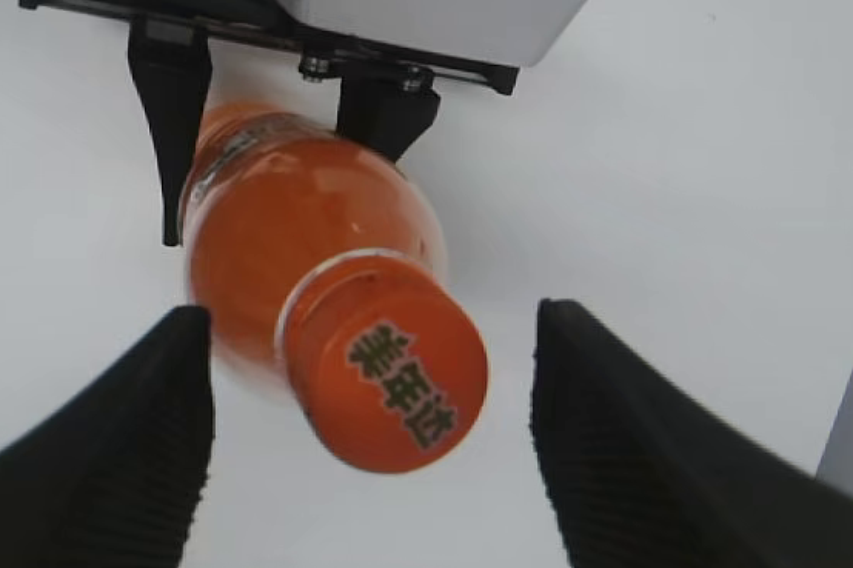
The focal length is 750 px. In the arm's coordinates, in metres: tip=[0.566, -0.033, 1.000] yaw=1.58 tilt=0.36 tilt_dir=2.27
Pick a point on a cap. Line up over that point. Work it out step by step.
Cap: at (391, 380)
Going straight down, the gripper lands at: (379, 363)
Gap right in the image ≈ 0.000 m
Gap up in the image ≈ 0.000 m
Image right, in the arm's axes = (cos(yaw), sin(yaw)) = (cos(1.58), sin(1.58)) = (-0.009, 1.000)
Image up, in the arm's axes = (-sin(yaw), cos(yaw)) = (-1.000, -0.009)
Move = gap right × image right + gap up × image up = 0.000 × (-0.009, 1.000) + 0.000 × (-1.000, -0.009) = (0.000, 0.000) m
Target = tip + move = (0.566, -0.033) + (0.000, 0.000) = (0.566, -0.033) m
Distance to move = √(0.000² + 0.000²) = 0.000 m
Already lined up (within 0.02 m)? 0.000 < 0.02, so yes
